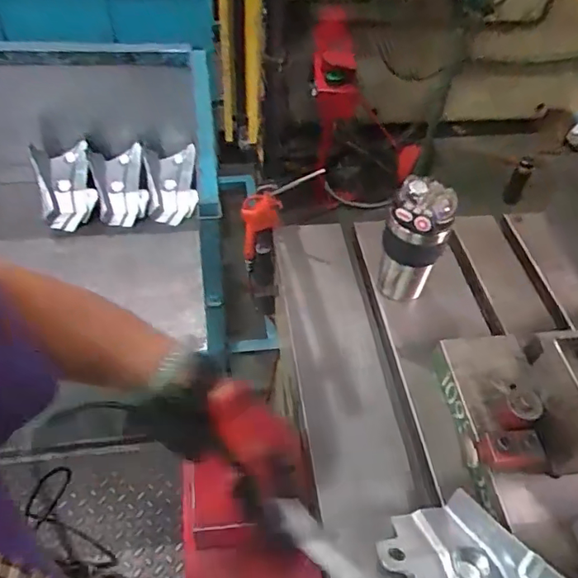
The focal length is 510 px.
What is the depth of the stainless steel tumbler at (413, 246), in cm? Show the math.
Endpoints: (434, 179), (394, 301)
Actual size ≈ 18.0 cm
Apparent size = √((434 − 394)² + (301 − 179)²) = 128 px
Depth = focal length × actual size / apparent size = 510 × 18.0 / 128 = 71.7 cm
